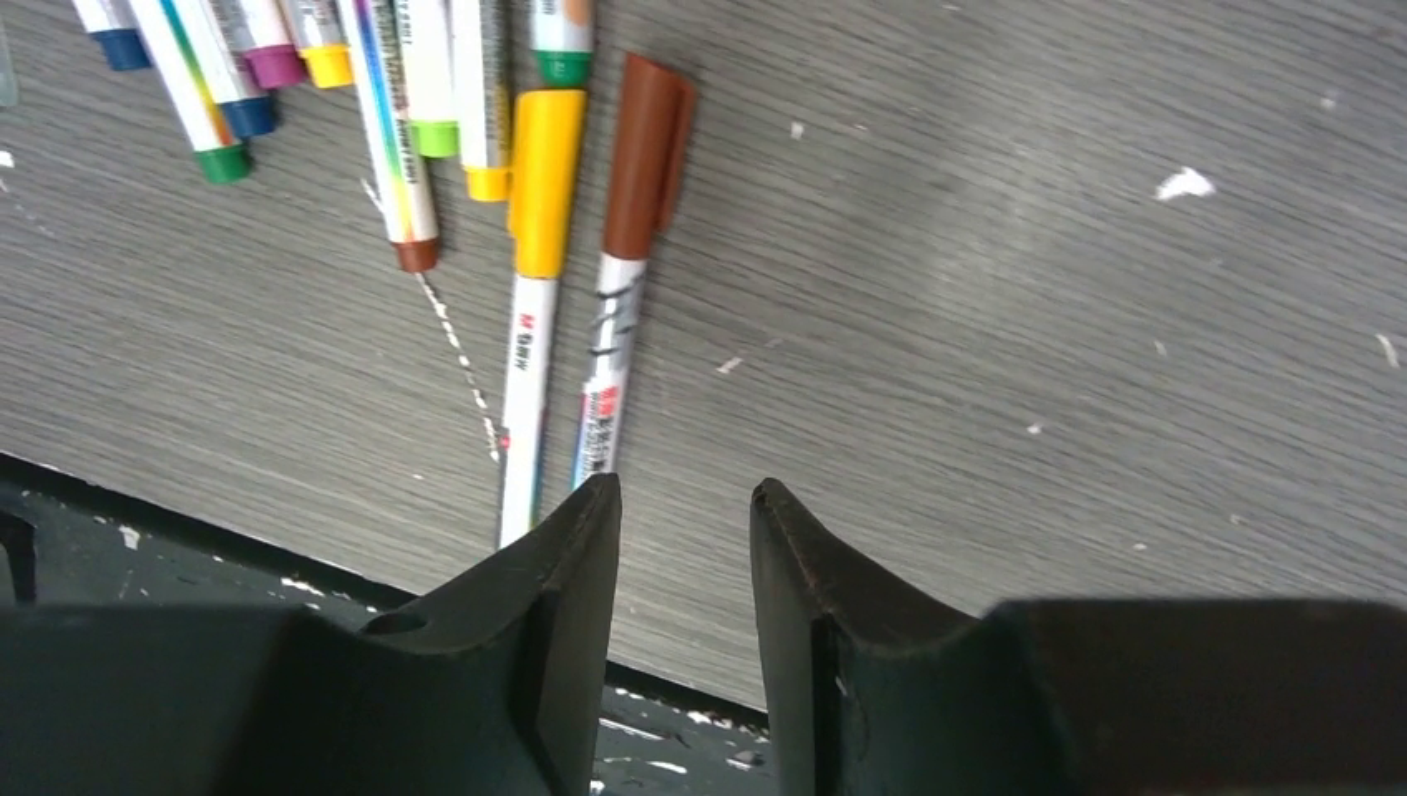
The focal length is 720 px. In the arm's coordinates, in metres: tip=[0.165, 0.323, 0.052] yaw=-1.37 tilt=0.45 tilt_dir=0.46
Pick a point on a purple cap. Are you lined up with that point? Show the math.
Purple cap: at (276, 65)
Spot straight below the gripper: (703, 406)
Gap right in the picture ≈ -0.091 m
Gap up in the picture ≈ 0.082 m
Picture right, in the arm's axes = (cos(yaw), sin(yaw)) = (cos(-1.37), sin(-1.37)) = (0.199, -0.980)
Picture up, in the arm's axes = (-sin(yaw), cos(yaw)) = (0.980, 0.199)
Move = gap right · picture right + gap up · picture up = -0.091 · (0.199, -0.980) + 0.082 · (0.980, 0.199) = (0.062, 0.105) m
Goal = tip + move = (0.165, 0.323) + (0.062, 0.105) = (0.227, 0.428) m
Distance to move = √(0.062² + 0.105²) = 0.122 m
Lined up (within 0.02 m)? 0.122 ≥ 0.02, so no
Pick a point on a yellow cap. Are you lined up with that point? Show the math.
Yellow cap: at (555, 106)
Spot straight below the gripper: (703, 406)
Gap right in the picture ≈ -0.030 m
Gap up in the picture ≈ 0.073 m
Picture right, in the arm's axes = (cos(yaw), sin(yaw)) = (cos(-1.37), sin(-1.37)) = (0.199, -0.980)
Picture up, in the arm's axes = (-sin(yaw), cos(yaw)) = (0.980, 0.199)
Move = gap right · picture right + gap up · picture up = -0.030 · (0.199, -0.980) + 0.073 · (0.980, 0.199) = (0.066, 0.044) m
Goal = tip + move = (0.165, 0.323) + (0.066, 0.044) = (0.231, 0.367) m
Distance to move = √(0.066² + 0.044²) = 0.079 m
Lined up (within 0.02 m)? 0.079 ≥ 0.02, so no
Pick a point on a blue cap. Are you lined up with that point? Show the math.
Blue cap: at (120, 42)
Spot straight below the gripper: (703, 406)
Gap right in the picture ≈ -0.124 m
Gap up in the picture ≈ 0.086 m
Picture right, in the arm's axes = (cos(yaw), sin(yaw)) = (cos(-1.37), sin(-1.37)) = (0.199, -0.980)
Picture up, in the arm's axes = (-sin(yaw), cos(yaw)) = (0.980, 0.199)
Move = gap right · picture right + gap up · picture up = -0.124 · (0.199, -0.980) + 0.086 · (0.980, 0.199) = (0.060, 0.139) m
Goal = tip + move = (0.165, 0.323) + (0.060, 0.139) = (0.225, 0.462) m
Distance to move = √(0.060² + 0.139²) = 0.151 m
Lined up (within 0.02 m)? 0.151 ≥ 0.02, so no
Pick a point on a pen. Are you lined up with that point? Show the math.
Pen: at (657, 92)
Spot straight below the gripper: (703, 406)
Gap right in the picture ≈ -0.008 m
Gap up in the picture ≈ 0.076 m
Picture right, in the arm's axes = (cos(yaw), sin(yaw)) = (cos(-1.37), sin(-1.37)) = (0.199, -0.980)
Picture up, in the arm's axes = (-sin(yaw), cos(yaw)) = (0.980, 0.199)
Move = gap right · picture right + gap up · picture up = -0.008 · (0.199, -0.980) + 0.076 · (0.980, 0.199) = (0.073, 0.023) m
Goal = tip + move = (0.165, 0.323) + (0.073, 0.023) = (0.238, 0.346) m
Distance to move = √(0.073² + 0.023²) = 0.077 m
Lined up (within 0.02 m)? 0.077 ≥ 0.02, so no
